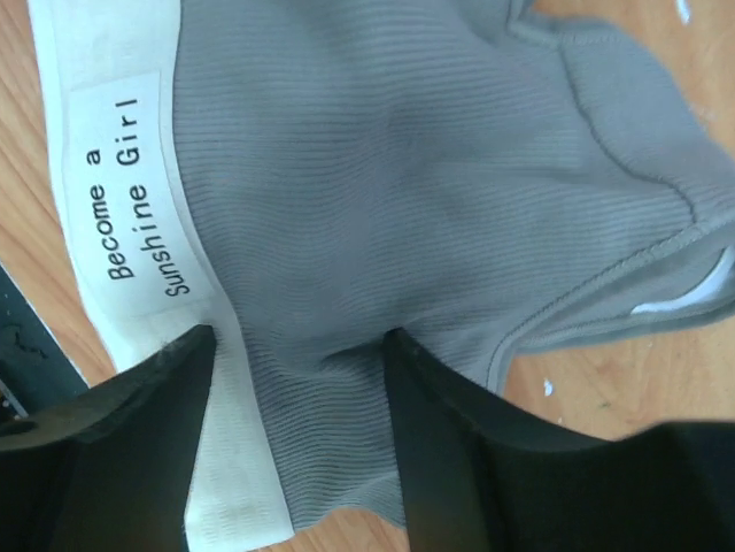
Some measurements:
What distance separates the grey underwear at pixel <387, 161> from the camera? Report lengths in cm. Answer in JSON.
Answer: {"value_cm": 12.8}
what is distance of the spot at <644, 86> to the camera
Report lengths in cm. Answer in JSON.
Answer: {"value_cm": 14.3}
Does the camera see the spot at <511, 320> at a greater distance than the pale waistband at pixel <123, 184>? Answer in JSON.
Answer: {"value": true}
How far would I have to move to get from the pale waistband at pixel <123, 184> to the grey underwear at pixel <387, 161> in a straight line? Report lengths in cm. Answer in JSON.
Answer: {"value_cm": 6.7}
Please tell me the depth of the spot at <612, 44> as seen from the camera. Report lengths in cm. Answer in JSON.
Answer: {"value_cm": 14.1}
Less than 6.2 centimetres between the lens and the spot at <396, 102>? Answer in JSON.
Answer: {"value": false}
